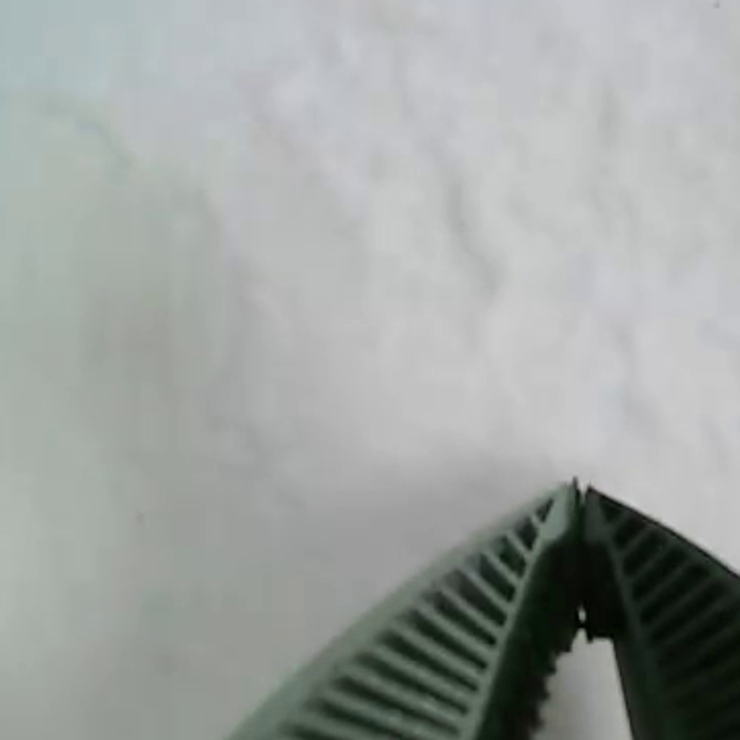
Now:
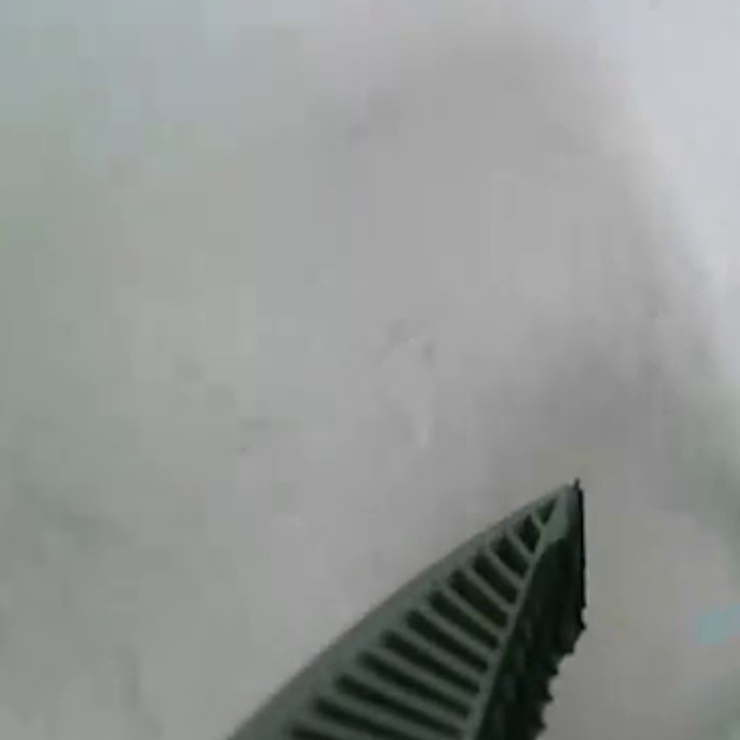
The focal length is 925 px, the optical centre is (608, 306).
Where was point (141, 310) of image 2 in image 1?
out of view
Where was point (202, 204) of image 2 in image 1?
out of view
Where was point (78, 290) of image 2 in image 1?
out of view
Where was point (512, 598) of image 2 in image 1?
on the gripper
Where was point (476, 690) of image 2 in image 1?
on the gripper
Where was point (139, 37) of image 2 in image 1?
out of view
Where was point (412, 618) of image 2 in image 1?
on the gripper
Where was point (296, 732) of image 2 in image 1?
on the gripper
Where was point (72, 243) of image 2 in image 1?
out of view
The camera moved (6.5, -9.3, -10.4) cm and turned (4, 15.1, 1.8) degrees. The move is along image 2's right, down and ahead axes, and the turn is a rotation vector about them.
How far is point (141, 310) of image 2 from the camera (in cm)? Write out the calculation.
Match in image 1: out of view, so can't triangulate
Depth by eye ≈ 24.1 cm
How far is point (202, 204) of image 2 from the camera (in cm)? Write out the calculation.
Match in image 1: out of view, so can't triangulate
Depth by eye ≈ 24.7 cm
